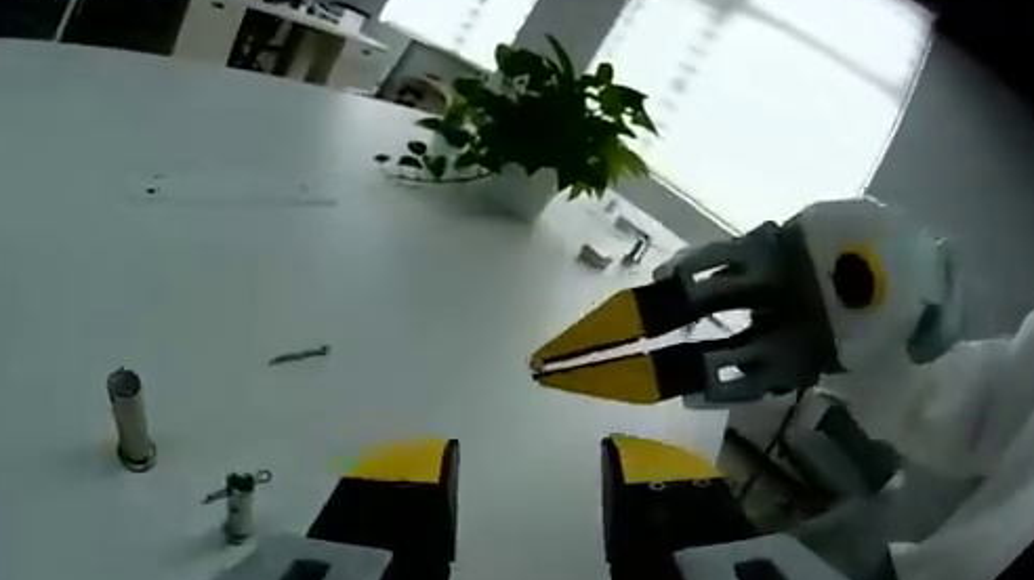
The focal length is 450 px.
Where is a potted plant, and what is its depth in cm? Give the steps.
Pixel: (543, 131)
Edges: (456, 98), (644, 167)
Apparent size = √((644 - 456)² + (167 - 98)²) = 200 px
Physical size ≈ 38.5 cm
Distance from the camera = focal length × physical size / apparent size = 450 × 38.5 / 200 = 86.6 cm
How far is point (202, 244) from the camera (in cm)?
33.8
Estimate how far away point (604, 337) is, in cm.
17.7
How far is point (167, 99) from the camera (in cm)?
52.1
